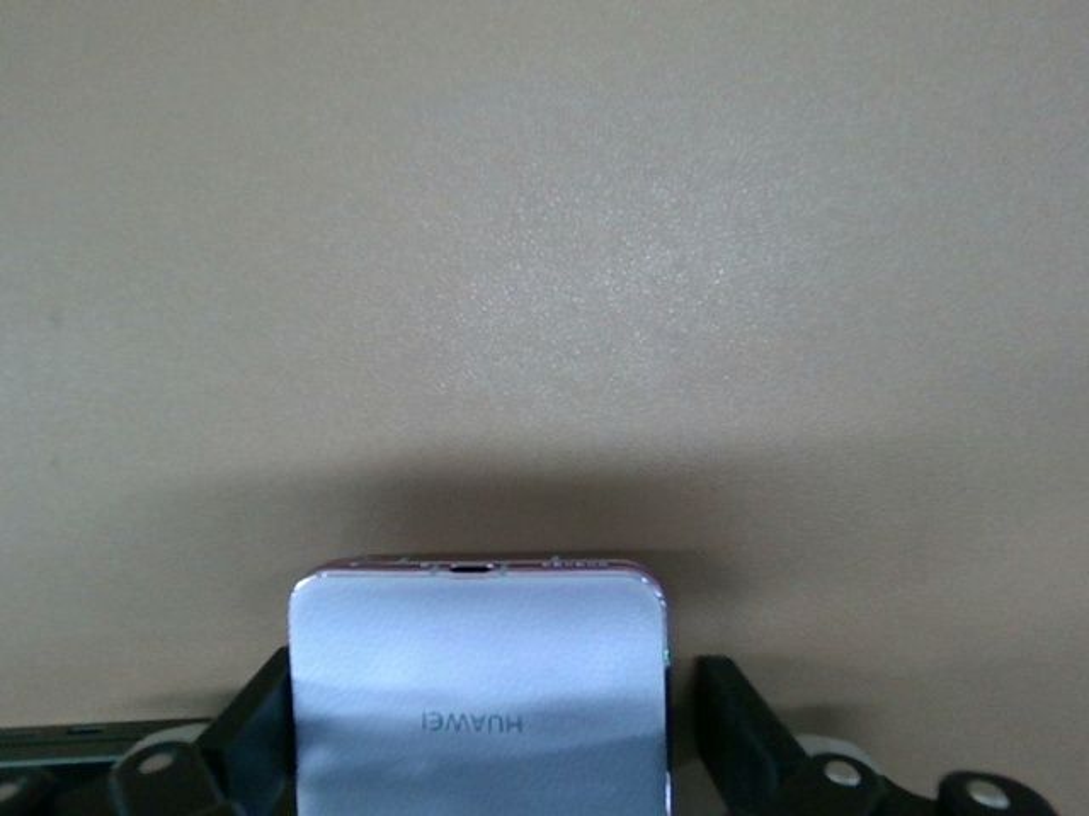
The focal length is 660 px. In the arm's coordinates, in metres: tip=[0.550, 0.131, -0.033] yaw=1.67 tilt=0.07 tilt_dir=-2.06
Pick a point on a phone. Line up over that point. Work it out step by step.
Phone: pixel (477, 680)
Going straight down, the gripper lands at: (508, 664)
Gap right in the image ~ -0.001 m
Gap up in the image ~ 0.014 m, after correcting for the viewing angle (in raw pixels, the point is below the landing spot)
Image right, in the arm's axes = (cos(yaw), sin(yaw)) = (cos(1.67), sin(1.67)) = (-0.099, 0.995)
Image up, in the arm's axes = (-sin(yaw), cos(yaw)) = (-0.995, -0.099)
Move = gap right * image right + gap up * image up = -0.001 * (-0.099, 0.995) + 0.014 * (-0.995, -0.099) = (-0.014, -0.002) m
New position = tip + move = (0.550, 0.131) + (-0.014, -0.002) = (0.536, 0.129) m
Distance to move = sqrt((-0.014)**2 + (-0.002)**2) = 0.014 m
Already lined up (within 0.02 m)? 0.014 < 0.02, so yes
